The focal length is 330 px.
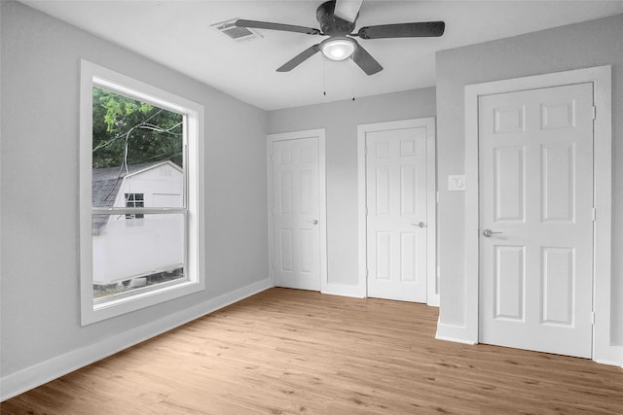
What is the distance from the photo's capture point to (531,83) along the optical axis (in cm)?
262

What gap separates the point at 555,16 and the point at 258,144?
339 centimetres

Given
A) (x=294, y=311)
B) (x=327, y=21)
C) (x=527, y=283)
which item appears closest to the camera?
(x=327, y=21)

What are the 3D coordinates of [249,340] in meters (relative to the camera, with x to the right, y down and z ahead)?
(-0.54, 1.17, 2.90)

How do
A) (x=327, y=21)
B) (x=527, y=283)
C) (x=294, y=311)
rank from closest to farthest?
(x=327, y=21), (x=527, y=283), (x=294, y=311)

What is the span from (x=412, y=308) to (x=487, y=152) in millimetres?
1921

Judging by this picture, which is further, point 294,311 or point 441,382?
point 294,311

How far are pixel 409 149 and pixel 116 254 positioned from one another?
10.7 ft

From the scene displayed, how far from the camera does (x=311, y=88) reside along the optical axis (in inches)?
152

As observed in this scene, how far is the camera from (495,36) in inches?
105

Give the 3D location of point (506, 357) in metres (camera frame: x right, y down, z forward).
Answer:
(1.50, 1.15, 2.54)

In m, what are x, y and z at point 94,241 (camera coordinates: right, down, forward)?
(-1.76, 0.28, 2.68)

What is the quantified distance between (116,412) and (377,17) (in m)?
3.05

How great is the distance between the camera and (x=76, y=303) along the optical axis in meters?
2.45

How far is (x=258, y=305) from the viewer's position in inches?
154

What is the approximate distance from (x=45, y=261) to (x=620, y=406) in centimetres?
371

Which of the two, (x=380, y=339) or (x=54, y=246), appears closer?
(x=54, y=246)

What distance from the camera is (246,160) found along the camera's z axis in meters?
4.35

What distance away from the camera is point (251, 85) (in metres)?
3.69

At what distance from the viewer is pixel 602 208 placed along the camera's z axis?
2.45 metres

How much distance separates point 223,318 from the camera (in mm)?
3490

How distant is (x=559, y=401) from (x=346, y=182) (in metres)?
2.99

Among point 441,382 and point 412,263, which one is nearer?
point 441,382
